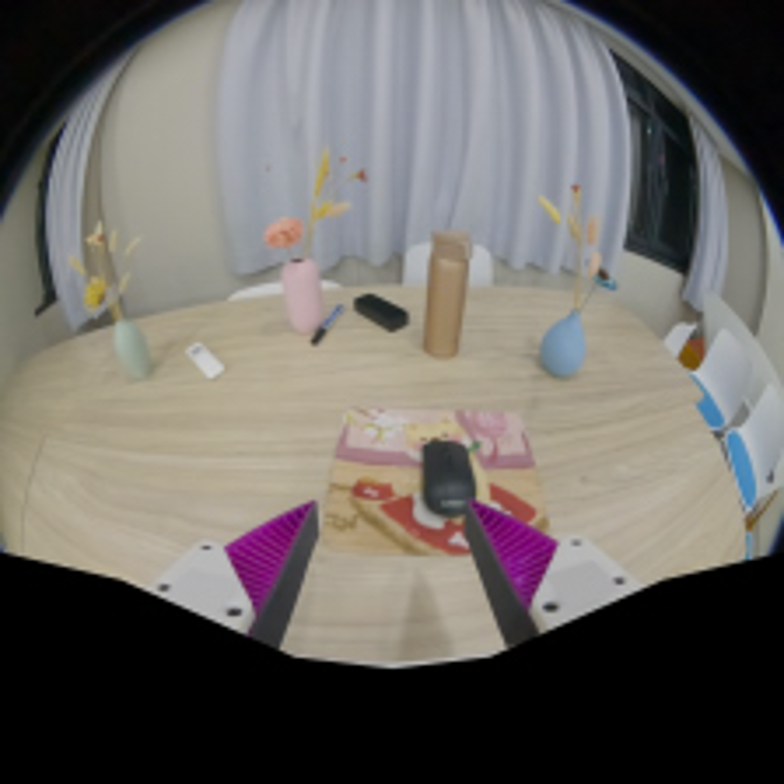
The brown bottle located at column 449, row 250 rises 21 centimetres from the work surface.
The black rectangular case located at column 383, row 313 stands 3 centimetres high.
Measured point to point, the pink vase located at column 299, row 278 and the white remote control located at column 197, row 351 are 26 centimetres apart.
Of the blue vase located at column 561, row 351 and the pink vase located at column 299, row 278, the blue vase is less tall.
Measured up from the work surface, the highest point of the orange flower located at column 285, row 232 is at 23 centimetres.
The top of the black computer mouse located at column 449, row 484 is 4 centimetres above the work surface.
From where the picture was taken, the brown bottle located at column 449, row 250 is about 40 centimetres away.
